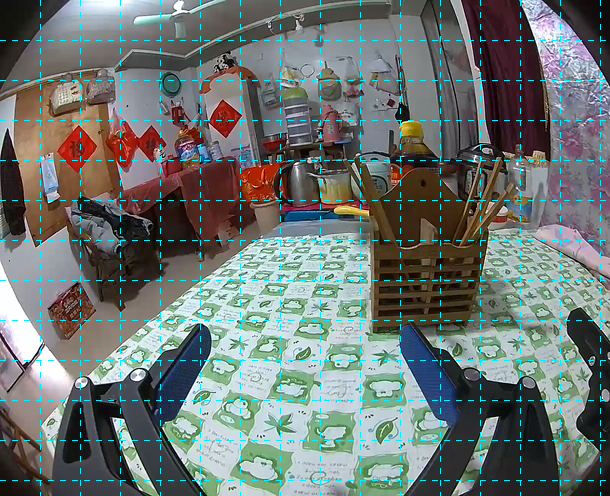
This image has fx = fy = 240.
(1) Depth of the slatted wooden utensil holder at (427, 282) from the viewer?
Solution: The depth is 25 cm.
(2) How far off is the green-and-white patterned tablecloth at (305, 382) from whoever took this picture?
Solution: Roughly 22 cm.
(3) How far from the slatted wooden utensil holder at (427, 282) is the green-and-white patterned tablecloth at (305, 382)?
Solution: Looks like 18 cm.
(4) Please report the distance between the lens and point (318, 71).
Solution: 188 cm.
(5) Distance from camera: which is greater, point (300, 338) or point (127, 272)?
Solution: Point (127, 272), by depth.
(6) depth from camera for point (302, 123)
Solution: 193 cm or so.
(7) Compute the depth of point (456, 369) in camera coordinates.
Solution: About 7 cm from the camera.
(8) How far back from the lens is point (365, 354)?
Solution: 25 cm or so.
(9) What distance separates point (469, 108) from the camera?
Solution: 149 cm or so.
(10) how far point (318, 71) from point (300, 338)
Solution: Roughly 263 cm in a straight line.
